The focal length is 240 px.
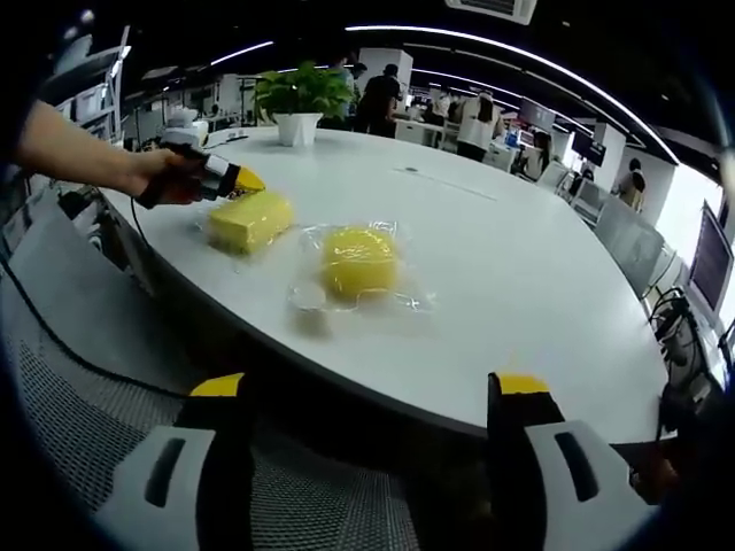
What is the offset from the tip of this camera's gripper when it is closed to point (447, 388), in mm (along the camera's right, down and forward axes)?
(51, 38, 42)

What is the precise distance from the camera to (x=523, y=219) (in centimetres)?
47.9

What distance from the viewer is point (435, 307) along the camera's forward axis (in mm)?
239

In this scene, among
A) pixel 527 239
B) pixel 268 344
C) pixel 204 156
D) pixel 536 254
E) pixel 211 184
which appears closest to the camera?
pixel 268 344

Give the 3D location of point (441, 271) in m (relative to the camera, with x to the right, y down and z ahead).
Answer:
(0.087, 0.000, 0.287)

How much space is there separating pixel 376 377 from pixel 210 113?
6.69 metres

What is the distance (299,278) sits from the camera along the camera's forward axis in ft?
0.82

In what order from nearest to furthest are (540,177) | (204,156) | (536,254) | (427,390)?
(427,390) → (204,156) → (536,254) → (540,177)

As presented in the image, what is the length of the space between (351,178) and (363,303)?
370mm

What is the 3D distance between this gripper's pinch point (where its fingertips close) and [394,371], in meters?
0.06

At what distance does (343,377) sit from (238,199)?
0.27 m

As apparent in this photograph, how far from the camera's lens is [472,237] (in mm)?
369

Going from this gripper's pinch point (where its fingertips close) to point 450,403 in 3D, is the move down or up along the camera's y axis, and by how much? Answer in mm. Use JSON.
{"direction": "down", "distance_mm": 47}

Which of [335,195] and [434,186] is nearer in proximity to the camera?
[335,195]

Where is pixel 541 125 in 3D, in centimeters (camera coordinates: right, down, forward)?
(228.7, -194.8, 216.7)

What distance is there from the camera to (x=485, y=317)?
9.23 inches

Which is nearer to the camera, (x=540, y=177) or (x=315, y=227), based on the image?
(x=315, y=227)

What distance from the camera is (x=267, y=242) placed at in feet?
0.94

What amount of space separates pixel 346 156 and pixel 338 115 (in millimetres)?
246

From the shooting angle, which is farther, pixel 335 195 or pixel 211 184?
pixel 335 195

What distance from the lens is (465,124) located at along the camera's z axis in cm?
215.7

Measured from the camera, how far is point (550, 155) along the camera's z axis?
1.96 meters

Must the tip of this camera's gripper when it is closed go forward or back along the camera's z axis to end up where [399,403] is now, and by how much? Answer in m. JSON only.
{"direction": "forward", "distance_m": 0.033}

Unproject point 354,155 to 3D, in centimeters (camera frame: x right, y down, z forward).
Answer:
(-4.8, -36.3, 69.4)

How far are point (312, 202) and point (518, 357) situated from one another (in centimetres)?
37.5

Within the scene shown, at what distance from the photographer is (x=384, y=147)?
870 mm

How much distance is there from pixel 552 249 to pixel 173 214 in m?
0.75
